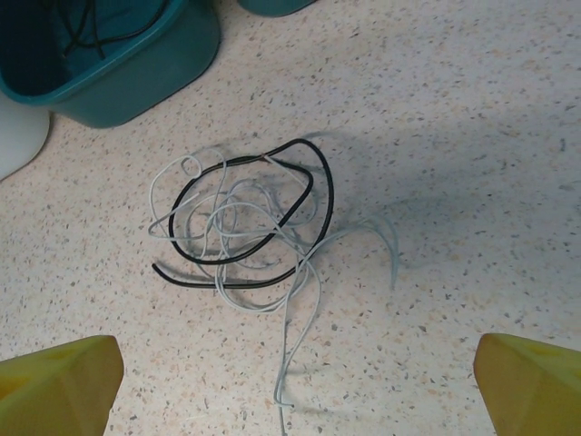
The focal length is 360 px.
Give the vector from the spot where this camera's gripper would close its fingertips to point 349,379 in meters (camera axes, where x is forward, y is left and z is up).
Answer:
(0.111, -0.032, -0.056)

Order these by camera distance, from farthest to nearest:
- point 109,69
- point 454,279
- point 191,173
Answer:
1. point 191,173
2. point 109,69
3. point 454,279

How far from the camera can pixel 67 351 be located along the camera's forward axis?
81 millimetres

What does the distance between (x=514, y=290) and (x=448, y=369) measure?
0.056 m

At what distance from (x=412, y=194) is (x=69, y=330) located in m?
0.263

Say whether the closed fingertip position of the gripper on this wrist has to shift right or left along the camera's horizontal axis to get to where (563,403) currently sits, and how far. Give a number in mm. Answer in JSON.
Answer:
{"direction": "right", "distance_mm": 48}

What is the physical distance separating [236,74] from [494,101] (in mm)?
182

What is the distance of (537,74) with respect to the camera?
215mm

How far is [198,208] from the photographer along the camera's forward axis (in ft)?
0.843

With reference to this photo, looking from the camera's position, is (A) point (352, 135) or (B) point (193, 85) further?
(B) point (193, 85)

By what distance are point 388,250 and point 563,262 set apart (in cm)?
9.1

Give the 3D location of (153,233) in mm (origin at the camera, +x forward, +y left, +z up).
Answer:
(262, 102, -9)

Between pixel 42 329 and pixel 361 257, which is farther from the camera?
pixel 42 329

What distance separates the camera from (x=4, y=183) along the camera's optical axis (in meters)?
0.317

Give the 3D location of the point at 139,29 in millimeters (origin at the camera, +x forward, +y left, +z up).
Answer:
(311, 135, 170)

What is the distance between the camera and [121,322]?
0.253 metres

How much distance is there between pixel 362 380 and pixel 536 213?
0.444 feet

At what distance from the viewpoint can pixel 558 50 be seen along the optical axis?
8.45 inches

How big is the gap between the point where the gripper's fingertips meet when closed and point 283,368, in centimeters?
13.4

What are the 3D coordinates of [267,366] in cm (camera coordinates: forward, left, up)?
(21.8, 1.5, -8.9)

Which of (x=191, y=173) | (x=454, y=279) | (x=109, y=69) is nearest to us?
(x=454, y=279)

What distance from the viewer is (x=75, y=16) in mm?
337

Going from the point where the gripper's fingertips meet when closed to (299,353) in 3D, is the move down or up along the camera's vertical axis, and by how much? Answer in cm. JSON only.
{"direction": "down", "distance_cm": 4.5}

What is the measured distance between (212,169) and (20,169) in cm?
19.5

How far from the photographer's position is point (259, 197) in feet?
0.807

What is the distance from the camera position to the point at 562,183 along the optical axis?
19.8 centimetres

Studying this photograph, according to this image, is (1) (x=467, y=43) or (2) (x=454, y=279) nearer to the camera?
(2) (x=454, y=279)
